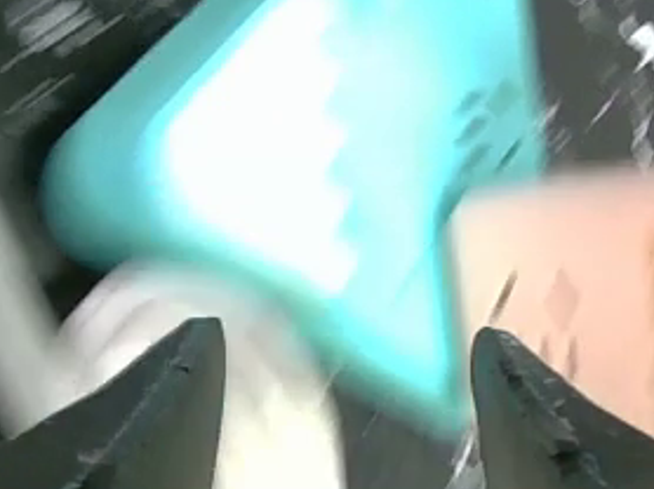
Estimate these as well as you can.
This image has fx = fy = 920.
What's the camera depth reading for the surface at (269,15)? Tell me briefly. Estimated at 169 mm.
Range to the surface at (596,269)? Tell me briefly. 176 mm from the camera.
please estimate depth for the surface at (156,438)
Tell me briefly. 98 mm from the camera.
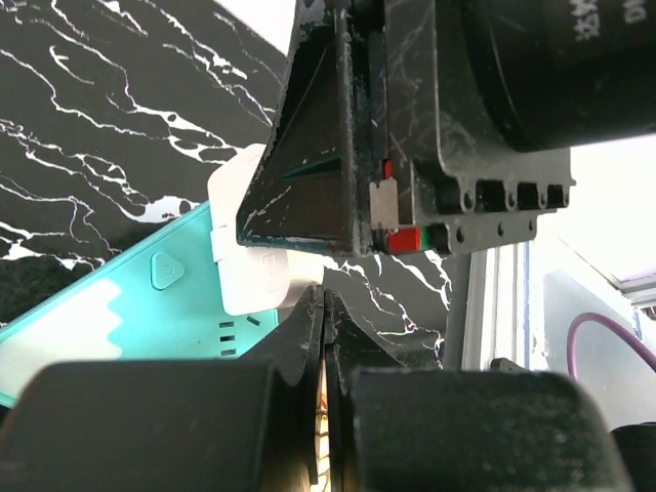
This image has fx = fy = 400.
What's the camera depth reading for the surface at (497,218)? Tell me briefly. Estimated at 95 mm.
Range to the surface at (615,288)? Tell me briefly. 537 mm from the camera.
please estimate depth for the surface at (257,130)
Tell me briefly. 286 mm from the camera.
